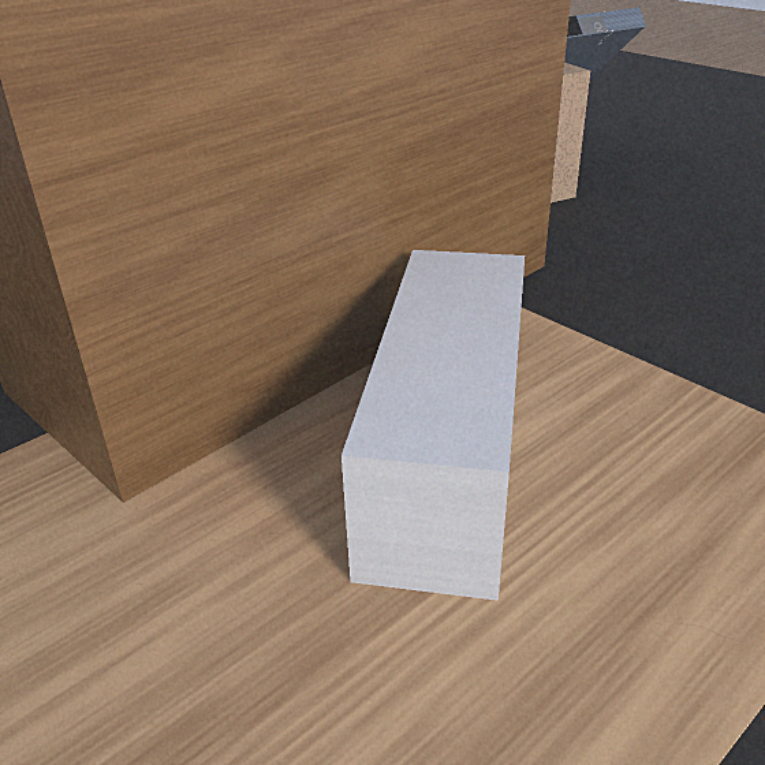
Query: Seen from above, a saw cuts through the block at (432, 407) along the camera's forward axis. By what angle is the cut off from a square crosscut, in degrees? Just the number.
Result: 80
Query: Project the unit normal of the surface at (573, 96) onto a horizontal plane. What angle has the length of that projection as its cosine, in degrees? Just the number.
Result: 0
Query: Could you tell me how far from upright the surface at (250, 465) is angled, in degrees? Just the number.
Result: 90
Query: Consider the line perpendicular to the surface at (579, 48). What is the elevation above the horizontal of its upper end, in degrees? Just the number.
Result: 49
